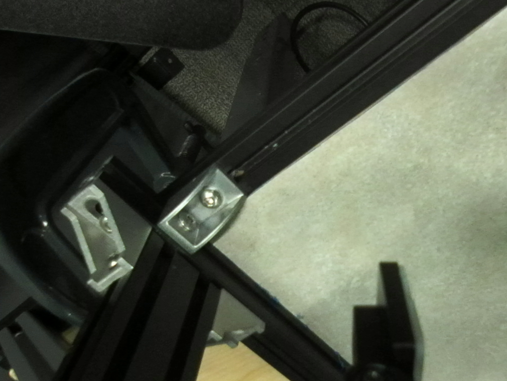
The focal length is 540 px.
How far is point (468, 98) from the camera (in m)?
0.205
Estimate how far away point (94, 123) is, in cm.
29.2
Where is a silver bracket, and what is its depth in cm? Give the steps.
Position in the image: (199, 213)
Opposite edges: (172, 238), (230, 180)
Size in the image = √((230 − 172)² + (238 − 180)²) = 82 px
Real size ≈ 3.4 cm
Depth = focal length × real size ÷ size in the image = 540 × 3.4 ÷ 82 = 22.4 cm
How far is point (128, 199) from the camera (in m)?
0.210
